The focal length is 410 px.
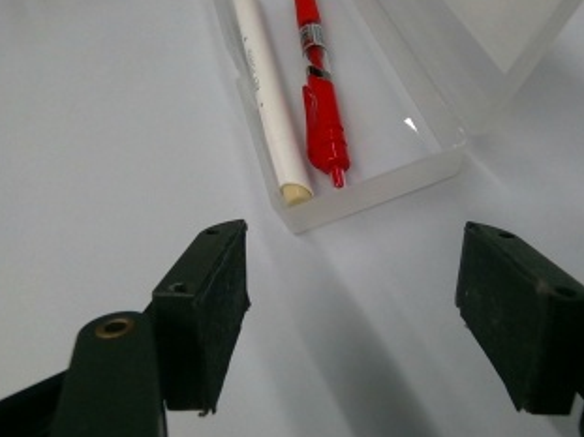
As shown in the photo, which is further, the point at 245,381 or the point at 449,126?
the point at 449,126

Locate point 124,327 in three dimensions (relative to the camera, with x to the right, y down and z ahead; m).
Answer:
(-0.028, 0.018, 0.069)

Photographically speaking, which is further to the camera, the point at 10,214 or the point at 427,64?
the point at 10,214

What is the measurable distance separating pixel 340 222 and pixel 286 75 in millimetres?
87

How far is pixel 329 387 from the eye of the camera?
131 millimetres

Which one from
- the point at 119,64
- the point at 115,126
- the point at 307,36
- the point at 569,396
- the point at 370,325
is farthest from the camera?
the point at 119,64

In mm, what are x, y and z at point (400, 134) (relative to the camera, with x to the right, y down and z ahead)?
(46, -35, 168)

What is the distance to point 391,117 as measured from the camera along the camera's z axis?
0.17 m

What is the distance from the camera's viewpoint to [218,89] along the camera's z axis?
0.21 meters

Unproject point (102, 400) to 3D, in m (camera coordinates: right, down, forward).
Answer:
(-0.024, 0.023, 0.054)

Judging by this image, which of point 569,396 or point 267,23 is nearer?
point 569,396

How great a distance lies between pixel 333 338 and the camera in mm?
137

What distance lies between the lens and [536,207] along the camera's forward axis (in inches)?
5.48

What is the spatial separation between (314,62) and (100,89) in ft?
0.42

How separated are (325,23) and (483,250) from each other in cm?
16.8

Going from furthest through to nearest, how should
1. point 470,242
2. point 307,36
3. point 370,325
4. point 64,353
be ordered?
1. point 307,36
2. point 64,353
3. point 370,325
4. point 470,242

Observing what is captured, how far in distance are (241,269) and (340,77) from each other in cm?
12.9

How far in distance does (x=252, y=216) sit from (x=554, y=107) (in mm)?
128

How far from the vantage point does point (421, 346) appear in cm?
12.9

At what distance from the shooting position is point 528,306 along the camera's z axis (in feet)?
0.23

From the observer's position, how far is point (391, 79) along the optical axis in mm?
182

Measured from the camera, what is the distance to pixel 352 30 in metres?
0.20

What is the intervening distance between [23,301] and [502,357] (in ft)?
0.61
